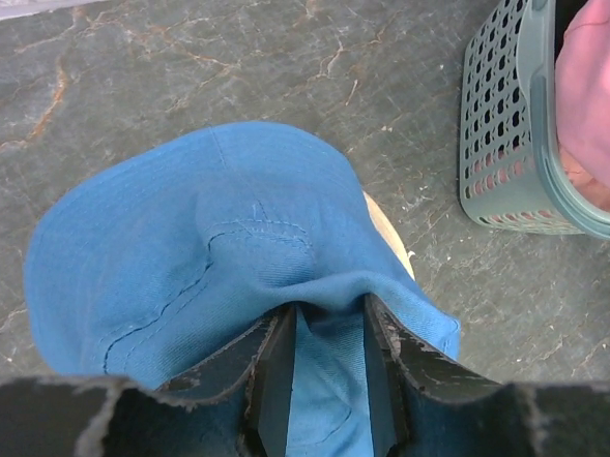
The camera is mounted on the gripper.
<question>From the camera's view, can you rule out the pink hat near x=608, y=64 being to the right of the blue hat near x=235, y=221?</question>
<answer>no</answer>
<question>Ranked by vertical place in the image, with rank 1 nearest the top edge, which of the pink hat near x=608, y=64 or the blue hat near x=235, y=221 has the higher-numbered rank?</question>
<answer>the blue hat</answer>
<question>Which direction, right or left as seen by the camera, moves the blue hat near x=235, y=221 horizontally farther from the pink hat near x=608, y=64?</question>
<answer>left</answer>
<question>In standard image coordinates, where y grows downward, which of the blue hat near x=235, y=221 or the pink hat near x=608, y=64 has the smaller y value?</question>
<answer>the pink hat</answer>
